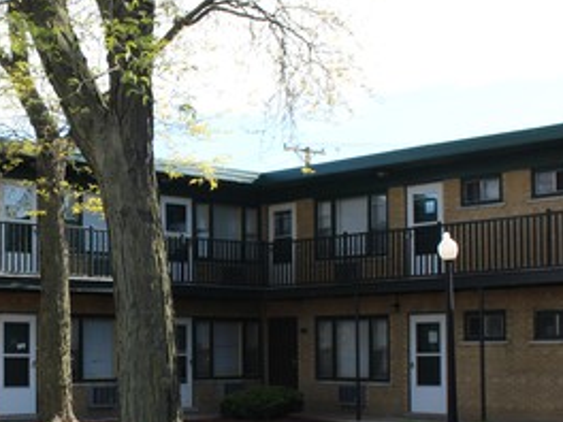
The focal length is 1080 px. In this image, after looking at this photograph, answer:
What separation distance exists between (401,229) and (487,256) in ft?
7.63

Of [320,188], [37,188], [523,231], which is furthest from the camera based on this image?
[320,188]

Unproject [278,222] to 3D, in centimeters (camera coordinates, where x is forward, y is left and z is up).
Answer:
(2956, 11, -32)

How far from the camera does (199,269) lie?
90.0ft

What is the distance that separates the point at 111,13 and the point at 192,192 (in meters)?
18.1

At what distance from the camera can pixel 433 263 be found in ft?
82.3

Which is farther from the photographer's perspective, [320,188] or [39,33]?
[320,188]

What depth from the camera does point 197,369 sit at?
91.7 feet

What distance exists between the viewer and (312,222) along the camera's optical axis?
28467 mm

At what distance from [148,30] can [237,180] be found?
1804cm

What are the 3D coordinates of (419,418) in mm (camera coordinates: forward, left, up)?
(24845, -3074, -4696)

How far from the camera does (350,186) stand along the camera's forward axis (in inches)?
1081

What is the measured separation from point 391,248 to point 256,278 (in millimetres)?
4080

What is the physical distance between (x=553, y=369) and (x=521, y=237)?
9.31ft

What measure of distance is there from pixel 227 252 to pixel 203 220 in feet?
3.76

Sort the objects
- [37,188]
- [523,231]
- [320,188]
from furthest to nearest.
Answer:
[320,188] → [523,231] → [37,188]

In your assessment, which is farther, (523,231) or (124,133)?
(523,231)

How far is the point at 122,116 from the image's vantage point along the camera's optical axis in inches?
381

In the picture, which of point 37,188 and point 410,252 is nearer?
point 37,188

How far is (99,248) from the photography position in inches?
978

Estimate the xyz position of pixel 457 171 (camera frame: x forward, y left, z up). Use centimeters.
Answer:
(2524, -388, 85)

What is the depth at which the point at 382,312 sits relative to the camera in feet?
87.4

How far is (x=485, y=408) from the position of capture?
2290cm
